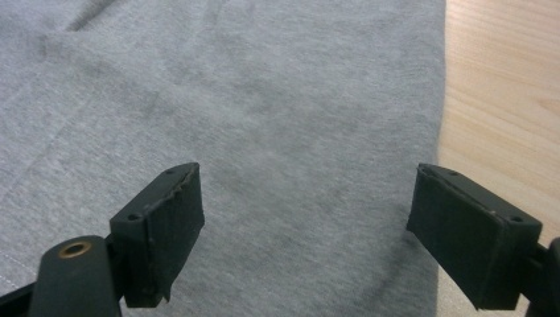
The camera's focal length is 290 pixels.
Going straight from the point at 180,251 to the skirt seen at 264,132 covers 81 millimeters.
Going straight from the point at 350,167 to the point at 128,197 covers 104 millimeters.
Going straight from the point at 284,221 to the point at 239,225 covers 19 millimeters.
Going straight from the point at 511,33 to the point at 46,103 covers 278 millimeters.
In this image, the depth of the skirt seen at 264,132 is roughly 146 millimeters.
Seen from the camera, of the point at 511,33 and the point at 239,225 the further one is the point at 511,33.
